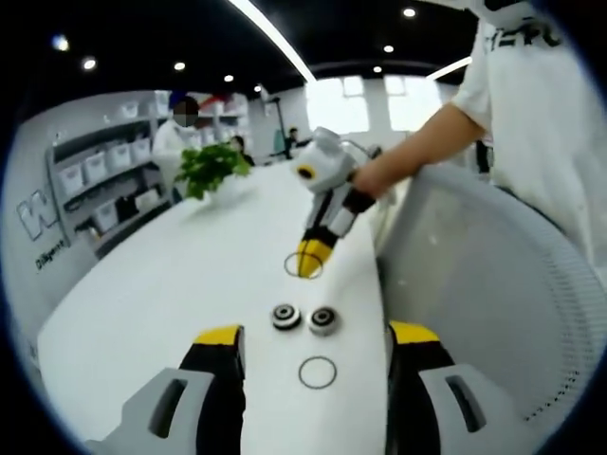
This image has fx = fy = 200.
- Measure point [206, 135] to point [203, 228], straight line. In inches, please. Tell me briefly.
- 121.6 inches
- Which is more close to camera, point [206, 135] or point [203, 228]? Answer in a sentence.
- Pretty sure it's point [203, 228].
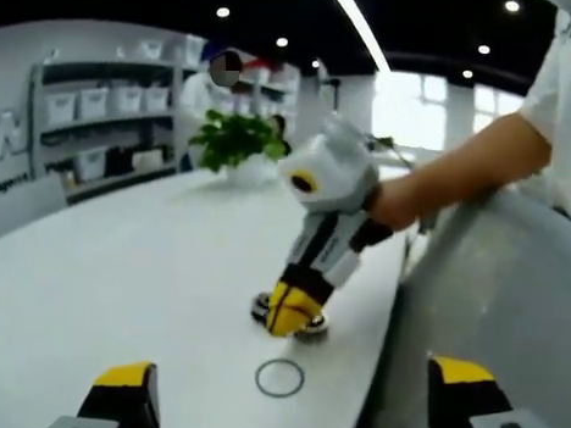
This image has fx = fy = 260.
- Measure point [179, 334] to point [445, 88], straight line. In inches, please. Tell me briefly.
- 215.4 inches
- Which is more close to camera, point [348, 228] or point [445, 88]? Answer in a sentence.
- Pretty sure it's point [348, 228].
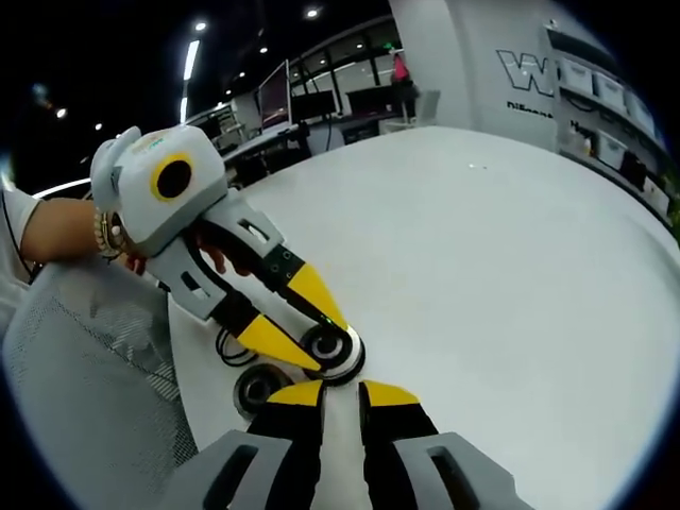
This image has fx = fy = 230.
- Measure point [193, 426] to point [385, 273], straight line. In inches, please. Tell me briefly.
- 8.4 inches
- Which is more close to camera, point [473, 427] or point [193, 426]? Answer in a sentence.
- Pretty sure it's point [473, 427].
